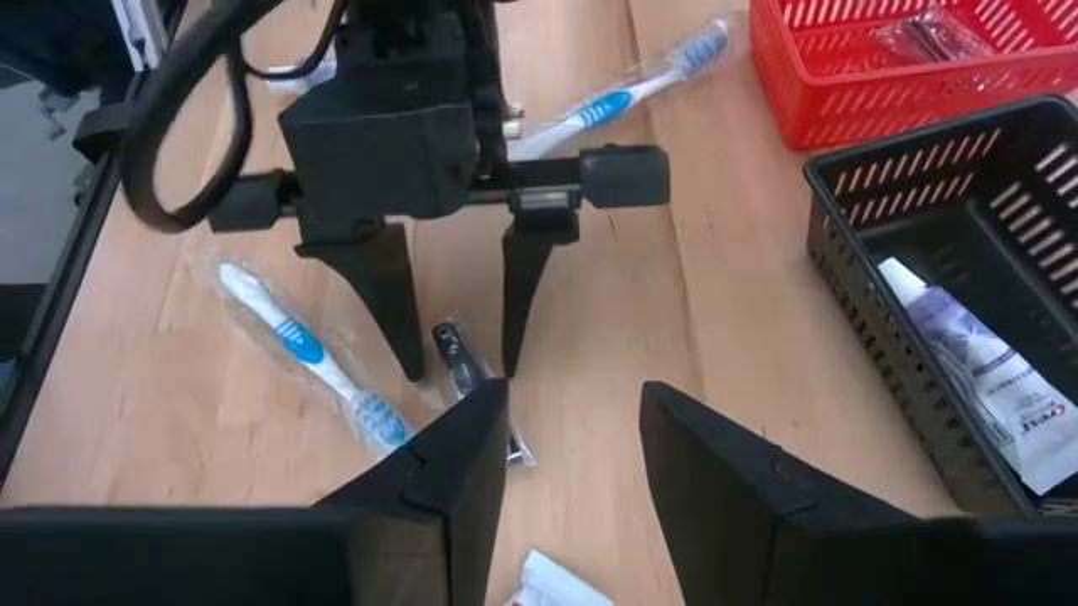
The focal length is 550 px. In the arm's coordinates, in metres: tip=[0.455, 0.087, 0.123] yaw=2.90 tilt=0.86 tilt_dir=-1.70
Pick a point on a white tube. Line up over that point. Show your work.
White tube: pixel (1028, 413)
Spot straight below the gripper: (603, 502)
Gap right in the image: about 0.162 m
Gap up in the image: about 0.028 m
Image right, in the arm's axes = (cos(yaw), sin(yaw)) = (cos(2.90), sin(2.90)) = (-0.971, 0.239)
Image up, in the arm's axes = (-sin(yaw), cos(yaw)) = (-0.239, -0.971)
Move = gap right * image right + gap up * image up = 0.162 * (-0.971, 0.239) + 0.028 * (-0.239, -0.971) = (-0.164, 0.012) m
New position = tip + move = (0.455, 0.087) + (-0.164, 0.012) = (0.291, 0.099) m
Length of the move = sqrt((-0.164)^2 + 0.012^2) = 0.164 m
Lined up already (within 0.02 m)? 0.164 >= 0.02, so no
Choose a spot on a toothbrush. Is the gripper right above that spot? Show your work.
Toothbrush: pixel (376, 421)
Spot straight below the gripper: (603, 502)
Gap right in the image: about -0.097 m
Gap up in the image: about 0.034 m
Image right, in the arm's axes = (cos(yaw), sin(yaw)) = (cos(2.90), sin(2.90)) = (-0.971, 0.239)
Image up, in the arm's axes = (-sin(yaw), cos(yaw)) = (-0.239, -0.971)
Move = gap right * image right + gap up * image up = -0.097 * (-0.971, 0.239) + 0.034 * (-0.239, -0.971) = (0.086, -0.056) m
New position = tip + move = (0.455, 0.087) + (0.086, -0.056) = (0.541, 0.031) m
Length of the move = sqrt(0.086^2 + (-0.056)^2) = 0.103 m
Lined up (within 0.02 m)? 0.103 >= 0.02, so no
